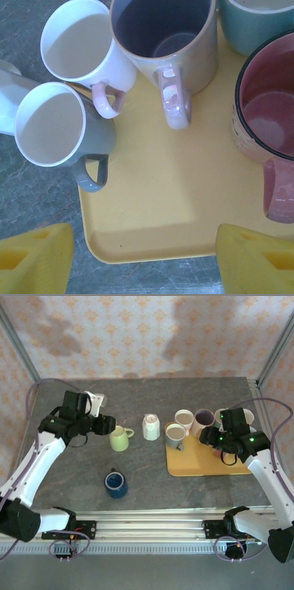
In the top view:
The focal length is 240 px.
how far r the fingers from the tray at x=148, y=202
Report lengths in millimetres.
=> approx. 202 millimeters
